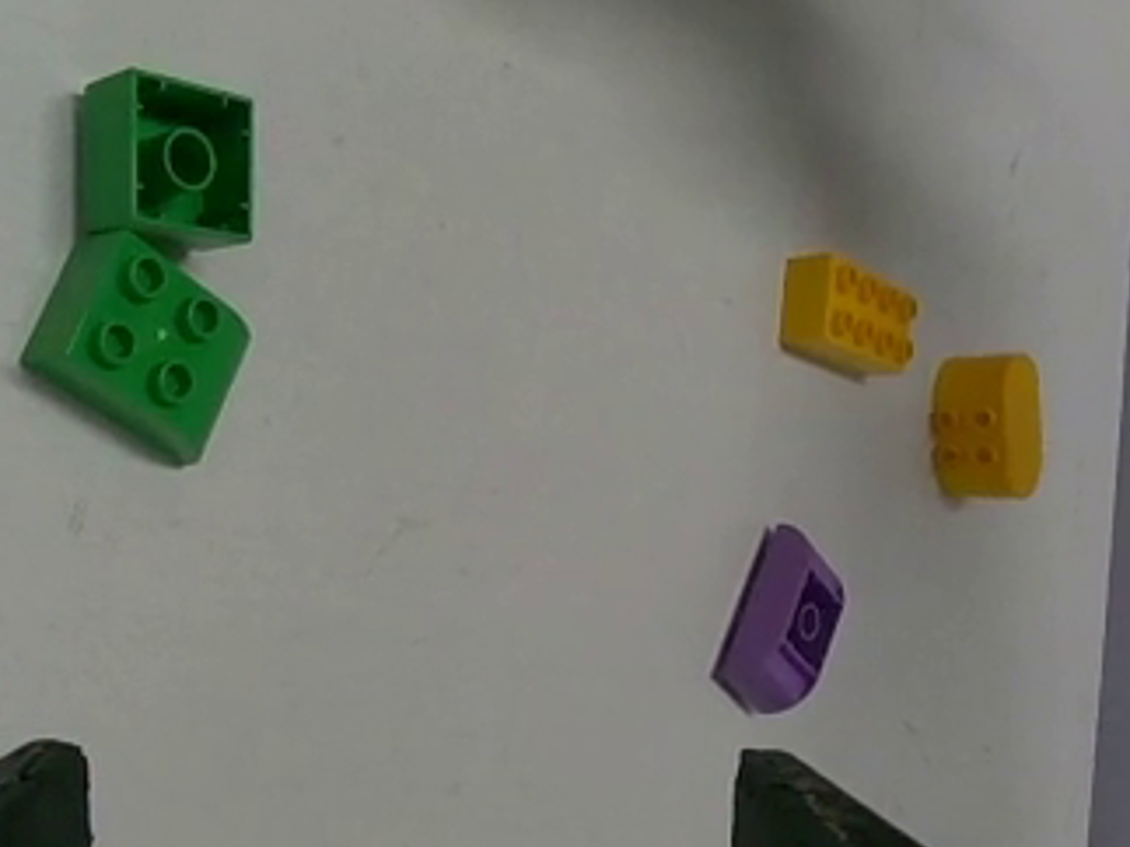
**Between the yellow-orange lego at (988, 414) and the green lego at (134, 337), which is tinier in actual size?
A. the green lego B. the yellow-orange lego**
A. the green lego

**Is the purple lego at (795, 593) a place that the green lego at (134, 337) reaches by moving closer to the camera or farther from the camera?
A. closer B. farther**
B. farther

**In the photo, compared with the green lego at (134, 337), is the purple lego at (795, 593) down or up?
A. up B. down**
B. down

**Is the green lego at (134, 337) at a smaller or larger distance from the camera than the yellow-orange lego at (988, 414)? Pick closer or farther.
A. farther B. closer**
B. closer

**Horizontally in the photo, is the path from the green lego at (134, 337) to the yellow-orange lego at (988, 414) to the right or to the left?
A. right B. left**
A. right

**In this wrist-camera shot, is the purple lego at (795, 593) to the right or the left of the green lego at (134, 337)?
A. right B. left**
A. right

**To place the purple lego at (795, 593) at the yellow-orange lego at (988, 414), would a person move it down or up in the picture?
A. up B. down**
A. up

